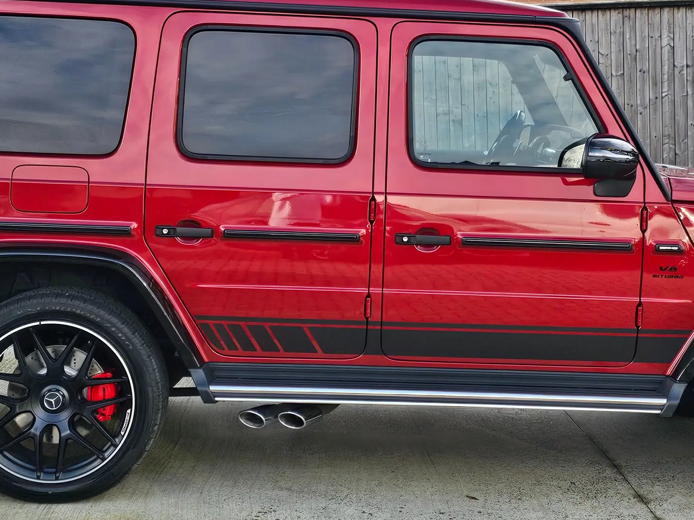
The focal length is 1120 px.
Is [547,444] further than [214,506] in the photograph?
Yes

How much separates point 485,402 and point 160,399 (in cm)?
128

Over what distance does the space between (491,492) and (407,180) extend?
1405 millimetres

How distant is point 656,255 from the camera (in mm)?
4361

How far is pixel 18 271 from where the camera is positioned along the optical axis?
4630mm

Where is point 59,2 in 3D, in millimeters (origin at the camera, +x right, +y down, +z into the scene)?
(-1132, -1019, 4455)

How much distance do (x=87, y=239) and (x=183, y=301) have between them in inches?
17.3

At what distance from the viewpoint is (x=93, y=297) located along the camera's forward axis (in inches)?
176

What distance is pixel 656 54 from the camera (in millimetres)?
9084

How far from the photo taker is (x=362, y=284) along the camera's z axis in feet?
14.5

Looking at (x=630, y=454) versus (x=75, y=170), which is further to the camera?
(x=630, y=454)

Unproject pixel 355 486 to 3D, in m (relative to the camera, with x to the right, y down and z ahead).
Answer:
(0.04, 0.97, 4.83)

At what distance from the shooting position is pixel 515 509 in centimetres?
455

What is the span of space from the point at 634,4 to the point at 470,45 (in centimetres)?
511

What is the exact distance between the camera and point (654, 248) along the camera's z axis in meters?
4.36

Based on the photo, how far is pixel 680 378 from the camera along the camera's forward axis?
444cm

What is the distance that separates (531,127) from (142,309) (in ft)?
5.79

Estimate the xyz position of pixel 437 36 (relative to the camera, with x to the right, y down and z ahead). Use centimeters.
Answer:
(36, -89, 443)

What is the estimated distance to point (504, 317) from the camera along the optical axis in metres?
4.43

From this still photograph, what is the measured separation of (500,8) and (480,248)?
0.96 meters
